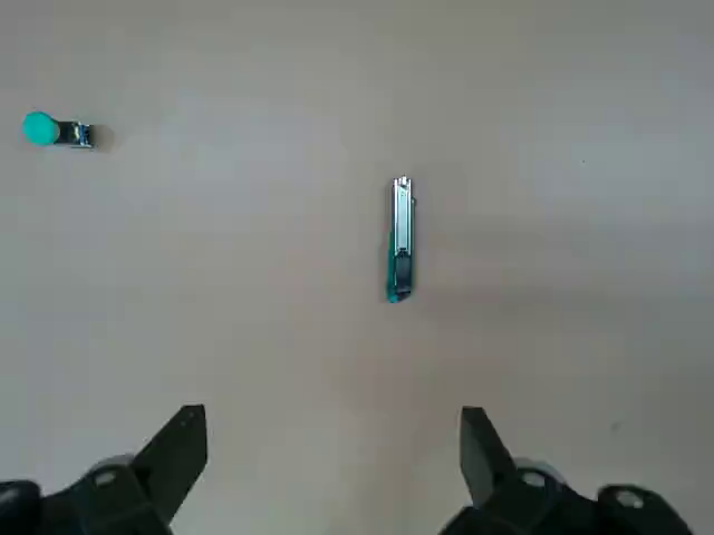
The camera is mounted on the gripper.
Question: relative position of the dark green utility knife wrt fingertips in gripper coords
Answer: To get to the dark green utility knife: 0.057 metres to the right, 0.003 metres up and 0.440 metres forward.

